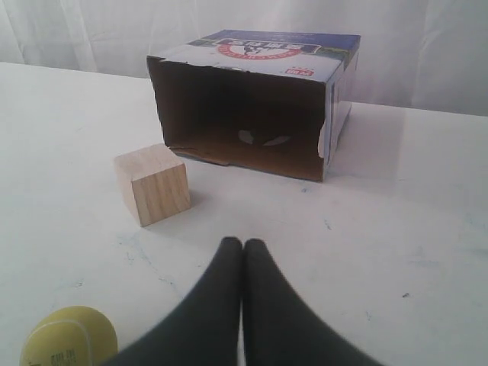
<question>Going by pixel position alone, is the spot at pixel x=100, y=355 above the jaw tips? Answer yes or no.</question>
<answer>No.</answer>
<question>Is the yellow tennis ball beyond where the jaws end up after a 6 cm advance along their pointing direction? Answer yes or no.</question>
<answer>Yes.</answer>
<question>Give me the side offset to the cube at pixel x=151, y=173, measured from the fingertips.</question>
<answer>About 9.0 cm to the left, I think.</answer>
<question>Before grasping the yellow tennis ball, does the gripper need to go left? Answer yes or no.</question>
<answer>Yes.</answer>
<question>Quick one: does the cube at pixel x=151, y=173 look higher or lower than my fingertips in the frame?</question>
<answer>The cube at pixel x=151, y=173 is higher in the frame.</answer>
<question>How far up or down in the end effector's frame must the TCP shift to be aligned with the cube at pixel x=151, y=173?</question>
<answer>It's 6.9 cm down.</answer>
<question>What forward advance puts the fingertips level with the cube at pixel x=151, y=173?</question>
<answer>Around 25.9 cm to go.</answer>
